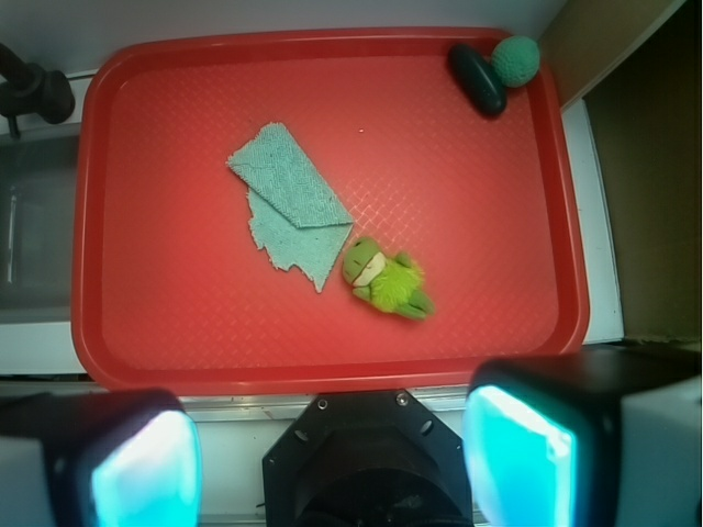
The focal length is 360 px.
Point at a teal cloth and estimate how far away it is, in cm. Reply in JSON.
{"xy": [301, 222], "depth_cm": 28.8}
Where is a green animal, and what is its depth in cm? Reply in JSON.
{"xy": [389, 282], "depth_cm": 26.1}
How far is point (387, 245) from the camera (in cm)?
29.0
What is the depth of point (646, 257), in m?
0.266
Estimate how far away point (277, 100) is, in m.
0.305
